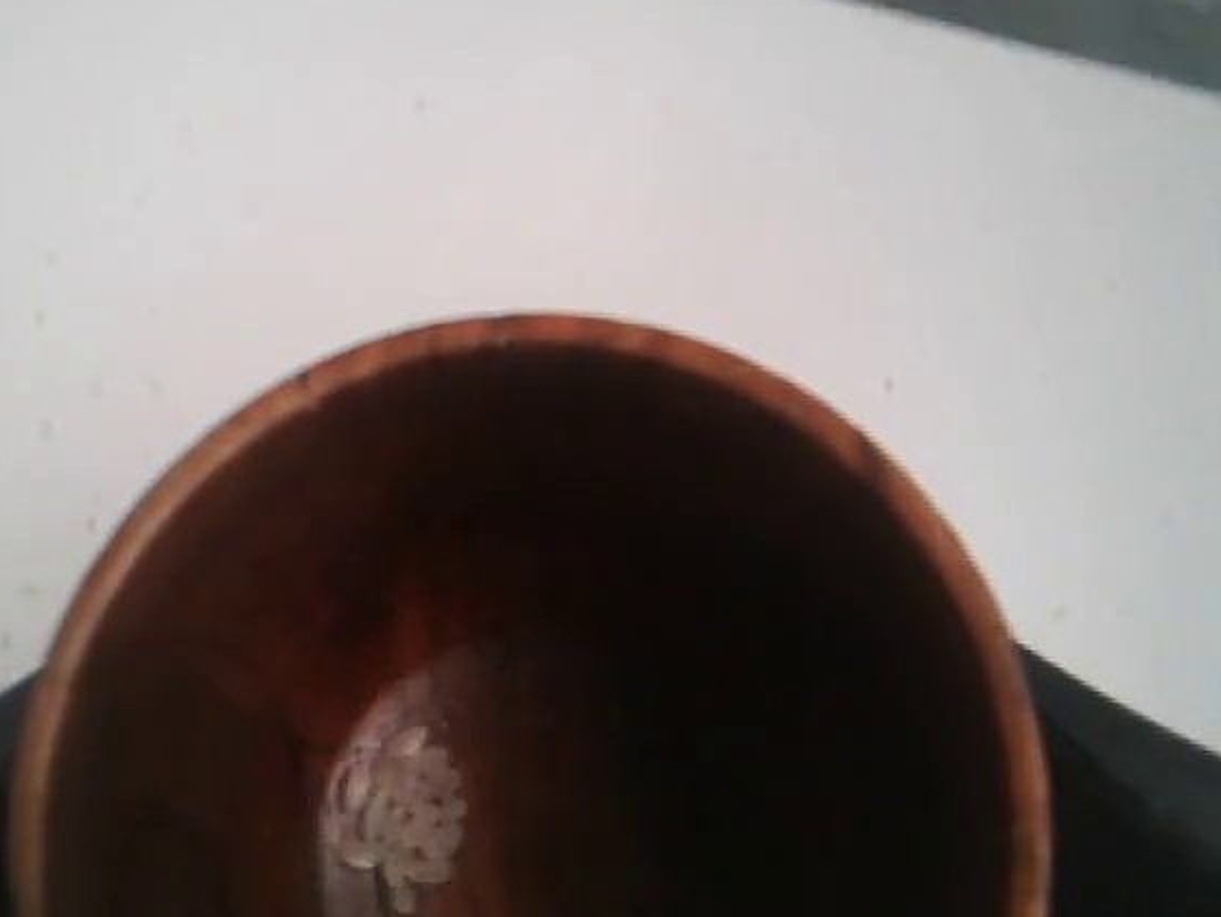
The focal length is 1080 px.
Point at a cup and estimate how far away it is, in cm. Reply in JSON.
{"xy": [521, 677], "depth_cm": 13.9}
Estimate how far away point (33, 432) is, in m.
0.31
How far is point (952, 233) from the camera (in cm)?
35.9
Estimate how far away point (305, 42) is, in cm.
37.2
